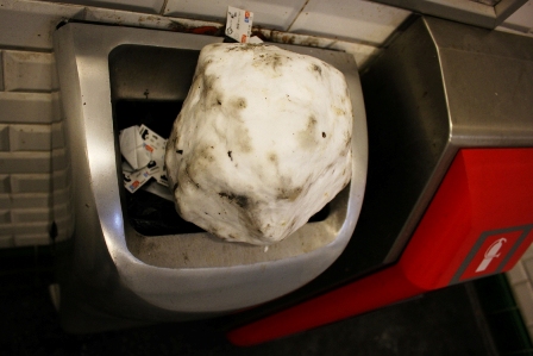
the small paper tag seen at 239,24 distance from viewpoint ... 74.1 cm
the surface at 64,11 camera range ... 67.3 cm
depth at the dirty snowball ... 59.3 cm
